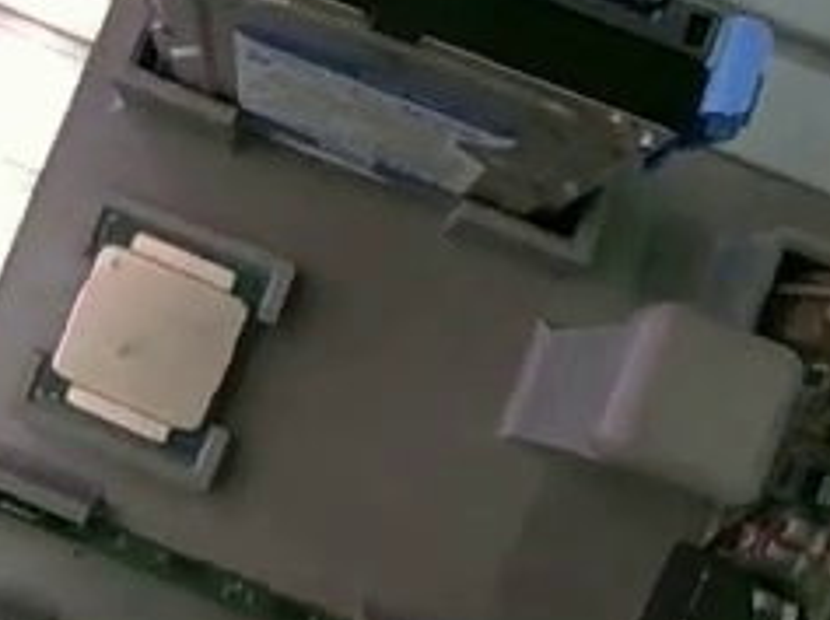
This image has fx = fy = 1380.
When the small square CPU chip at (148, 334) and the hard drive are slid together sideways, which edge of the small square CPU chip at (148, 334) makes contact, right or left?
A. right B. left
A
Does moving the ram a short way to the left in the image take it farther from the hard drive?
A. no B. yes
B
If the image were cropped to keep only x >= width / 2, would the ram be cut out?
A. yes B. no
A
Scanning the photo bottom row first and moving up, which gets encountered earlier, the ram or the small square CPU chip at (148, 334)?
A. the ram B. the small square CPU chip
A
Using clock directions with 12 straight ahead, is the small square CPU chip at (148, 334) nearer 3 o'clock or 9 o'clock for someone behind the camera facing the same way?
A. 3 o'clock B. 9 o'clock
B
